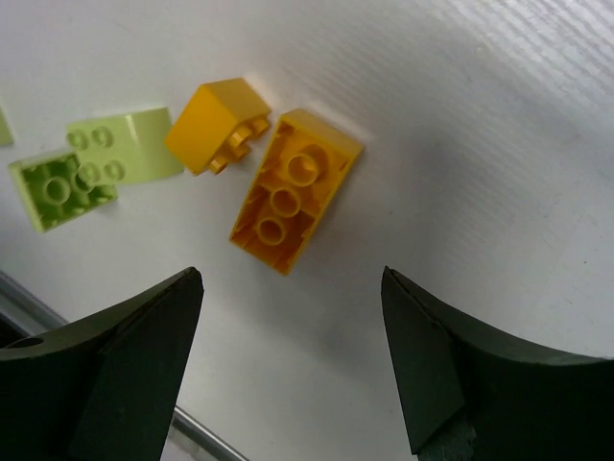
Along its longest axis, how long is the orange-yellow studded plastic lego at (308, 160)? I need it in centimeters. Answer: Approx. 6.5 cm.
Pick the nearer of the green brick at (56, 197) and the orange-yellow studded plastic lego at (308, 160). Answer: The orange-yellow studded plastic lego.
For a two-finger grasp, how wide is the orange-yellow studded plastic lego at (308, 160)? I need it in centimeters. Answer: Approx. 3.1 cm.
